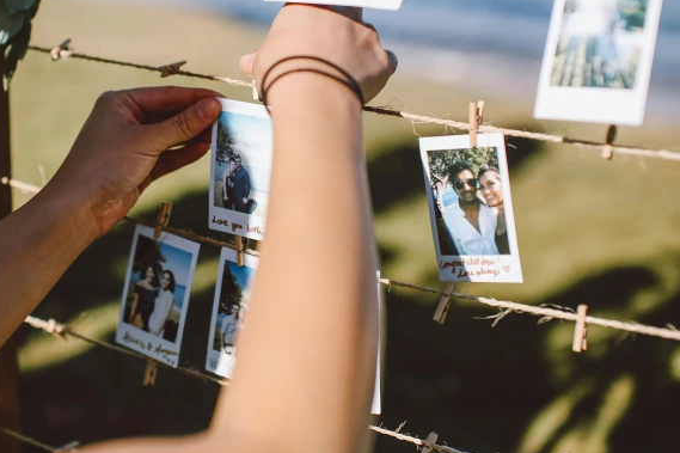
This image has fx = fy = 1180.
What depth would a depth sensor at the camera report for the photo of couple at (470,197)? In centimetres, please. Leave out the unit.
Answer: 69.9
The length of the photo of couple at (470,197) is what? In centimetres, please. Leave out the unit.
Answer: 8.7
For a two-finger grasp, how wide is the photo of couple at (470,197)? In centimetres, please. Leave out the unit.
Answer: 4.8
